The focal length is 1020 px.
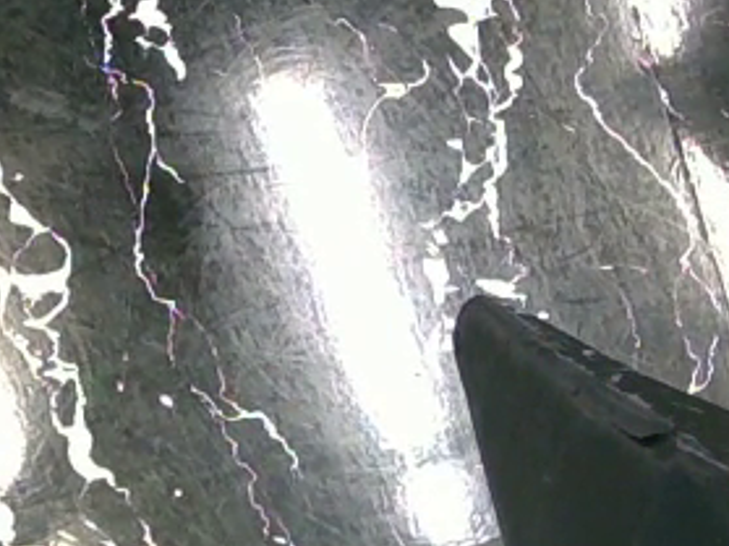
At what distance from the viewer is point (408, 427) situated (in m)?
0.336

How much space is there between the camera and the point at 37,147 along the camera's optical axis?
29.7 centimetres

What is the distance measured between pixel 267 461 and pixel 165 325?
0.054 meters

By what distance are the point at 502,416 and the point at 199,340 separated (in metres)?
0.190

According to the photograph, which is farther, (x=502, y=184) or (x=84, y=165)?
(x=502, y=184)

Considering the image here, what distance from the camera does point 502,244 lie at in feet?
1.095

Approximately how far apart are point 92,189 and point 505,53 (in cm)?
13.5

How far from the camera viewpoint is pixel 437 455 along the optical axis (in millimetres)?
340

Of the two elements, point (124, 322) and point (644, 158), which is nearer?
point (124, 322)

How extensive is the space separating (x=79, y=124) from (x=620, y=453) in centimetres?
23.1

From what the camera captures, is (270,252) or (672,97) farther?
(672,97)

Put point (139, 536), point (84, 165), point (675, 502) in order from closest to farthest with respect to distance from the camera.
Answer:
1. point (675, 502)
2. point (84, 165)
3. point (139, 536)

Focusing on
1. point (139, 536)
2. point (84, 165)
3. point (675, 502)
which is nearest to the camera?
point (675, 502)

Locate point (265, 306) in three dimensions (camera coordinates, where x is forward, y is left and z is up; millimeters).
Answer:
(320, 32, -10)

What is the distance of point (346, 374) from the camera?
329 millimetres

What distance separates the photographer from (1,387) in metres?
0.306

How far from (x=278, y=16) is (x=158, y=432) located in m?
0.135

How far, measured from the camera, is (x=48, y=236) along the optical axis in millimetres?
302

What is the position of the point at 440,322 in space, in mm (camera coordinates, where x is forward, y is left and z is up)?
(333, -23, -15)

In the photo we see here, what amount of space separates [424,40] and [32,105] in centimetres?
12.2

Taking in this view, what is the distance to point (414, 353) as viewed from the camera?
33.3 cm

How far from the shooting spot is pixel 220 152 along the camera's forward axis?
0.310 meters

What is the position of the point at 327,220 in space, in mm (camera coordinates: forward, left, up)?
(320, 12, 16)
